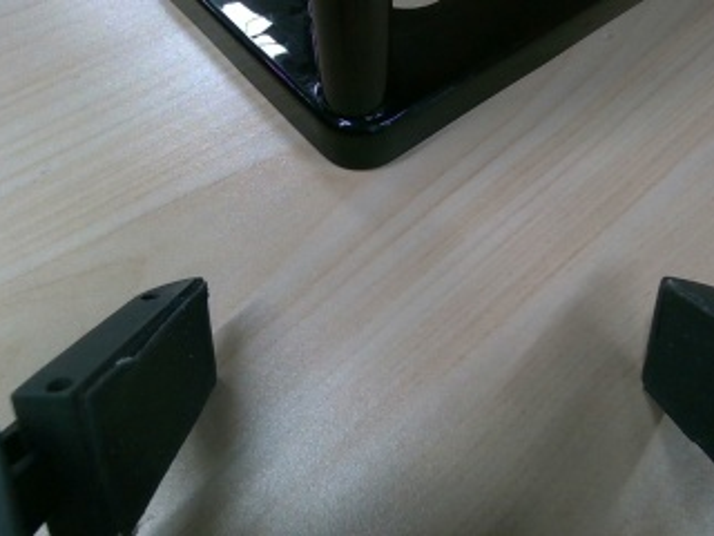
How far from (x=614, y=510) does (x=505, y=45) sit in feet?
0.364

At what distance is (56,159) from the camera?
129 mm

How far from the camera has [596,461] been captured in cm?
9.0

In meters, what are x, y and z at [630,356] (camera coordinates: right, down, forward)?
(0.058, 0.019, 0.099)

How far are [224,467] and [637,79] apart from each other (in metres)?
0.147

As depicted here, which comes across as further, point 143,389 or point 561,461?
point 561,461

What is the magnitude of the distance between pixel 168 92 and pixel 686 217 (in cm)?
14.0

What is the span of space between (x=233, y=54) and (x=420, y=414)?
11.0 centimetres

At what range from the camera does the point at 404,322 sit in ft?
0.343

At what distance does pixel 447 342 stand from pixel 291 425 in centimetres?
3.6

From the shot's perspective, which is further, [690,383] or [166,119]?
[166,119]

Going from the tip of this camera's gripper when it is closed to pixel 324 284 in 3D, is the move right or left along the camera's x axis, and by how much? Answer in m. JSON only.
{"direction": "left", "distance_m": 0.023}

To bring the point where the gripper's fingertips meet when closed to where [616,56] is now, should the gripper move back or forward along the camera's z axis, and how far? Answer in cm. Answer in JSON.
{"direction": "forward", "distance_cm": 2.7}

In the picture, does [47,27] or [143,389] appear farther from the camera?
[47,27]

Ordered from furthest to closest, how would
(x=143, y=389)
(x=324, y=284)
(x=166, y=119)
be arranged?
(x=166, y=119), (x=324, y=284), (x=143, y=389)

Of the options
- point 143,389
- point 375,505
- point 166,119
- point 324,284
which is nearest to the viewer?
point 143,389

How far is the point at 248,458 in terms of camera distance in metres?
0.093

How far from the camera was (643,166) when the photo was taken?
121 mm

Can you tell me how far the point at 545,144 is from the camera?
125 millimetres

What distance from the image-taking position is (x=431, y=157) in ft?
0.409

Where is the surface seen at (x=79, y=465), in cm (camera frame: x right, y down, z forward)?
(-3.2, 2.3, 5.8)

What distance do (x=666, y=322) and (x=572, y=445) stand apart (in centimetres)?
3.0

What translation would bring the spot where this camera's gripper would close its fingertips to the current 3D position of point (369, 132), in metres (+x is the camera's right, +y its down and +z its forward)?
(-0.013, -0.039, 0.001)

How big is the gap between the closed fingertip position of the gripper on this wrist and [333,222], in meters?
0.028

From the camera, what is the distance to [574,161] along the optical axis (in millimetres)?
122

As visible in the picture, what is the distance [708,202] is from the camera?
0.115 meters

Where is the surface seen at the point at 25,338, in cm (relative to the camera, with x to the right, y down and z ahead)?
(-7.1, 1.5, 10.7)
